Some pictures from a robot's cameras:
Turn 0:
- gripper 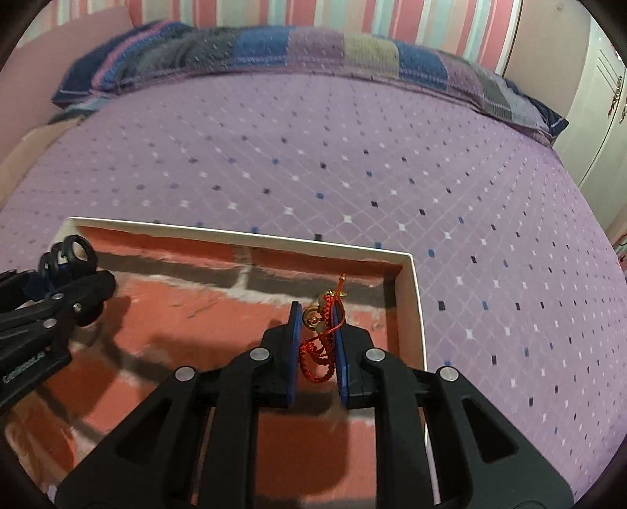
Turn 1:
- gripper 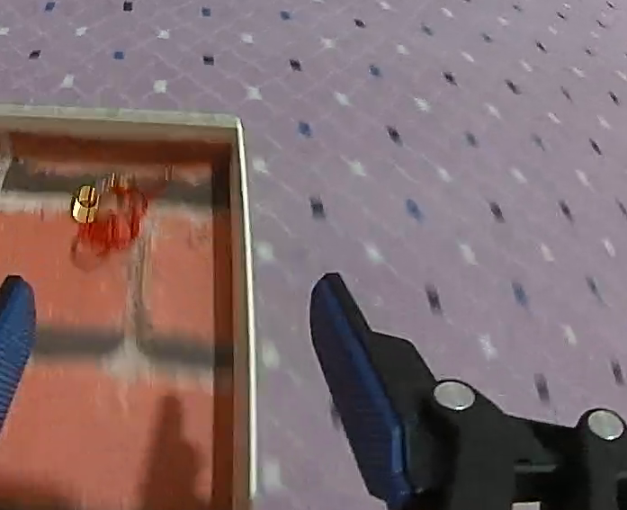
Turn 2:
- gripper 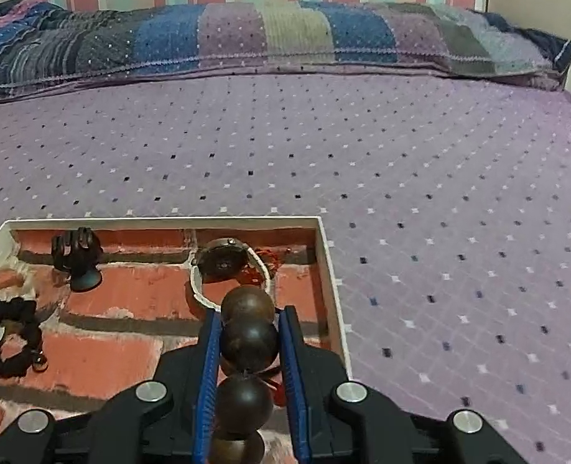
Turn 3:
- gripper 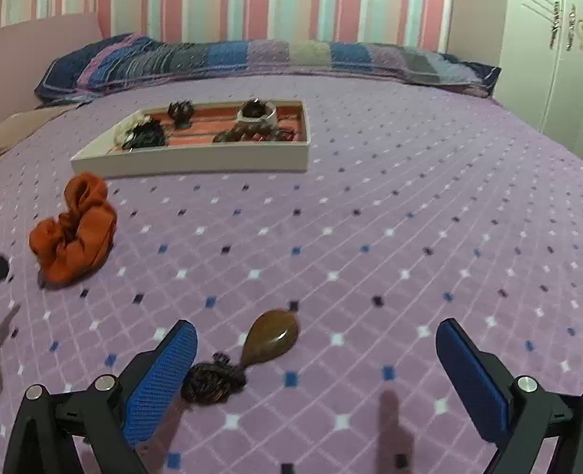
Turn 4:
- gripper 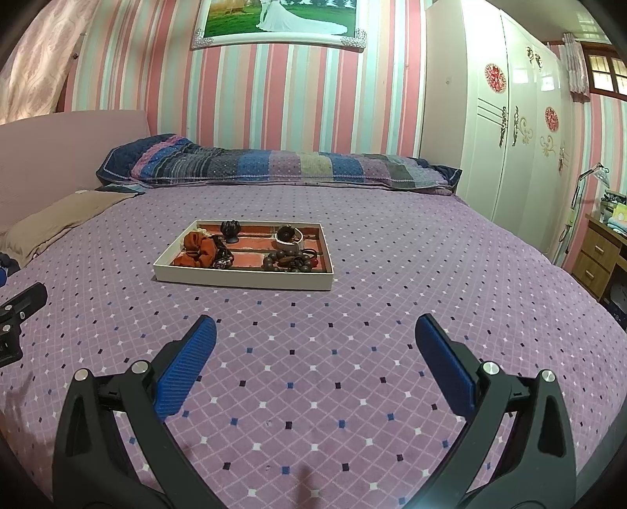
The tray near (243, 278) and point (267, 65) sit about 178.4 cm from each other.
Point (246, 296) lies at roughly 38.3 cm from the camera.
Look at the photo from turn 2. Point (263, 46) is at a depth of 85.0 cm.
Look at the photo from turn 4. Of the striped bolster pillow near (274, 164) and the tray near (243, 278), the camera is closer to the tray.
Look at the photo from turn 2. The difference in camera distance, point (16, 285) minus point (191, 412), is 20.8 cm.
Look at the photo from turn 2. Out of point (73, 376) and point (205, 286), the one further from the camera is point (205, 286).
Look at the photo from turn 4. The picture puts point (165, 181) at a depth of 111.1 cm.
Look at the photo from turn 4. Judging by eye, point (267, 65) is 142.8 cm from the camera.
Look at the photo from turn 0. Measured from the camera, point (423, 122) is 40.4 cm away.
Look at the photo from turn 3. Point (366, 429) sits 11.6 cm from the camera.
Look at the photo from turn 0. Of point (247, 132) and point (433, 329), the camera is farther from point (247, 132).
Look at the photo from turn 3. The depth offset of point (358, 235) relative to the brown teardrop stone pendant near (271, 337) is 8.4 cm.
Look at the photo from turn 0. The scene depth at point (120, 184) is 23.6 cm.
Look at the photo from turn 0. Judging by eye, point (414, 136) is 35.0 cm from the camera.
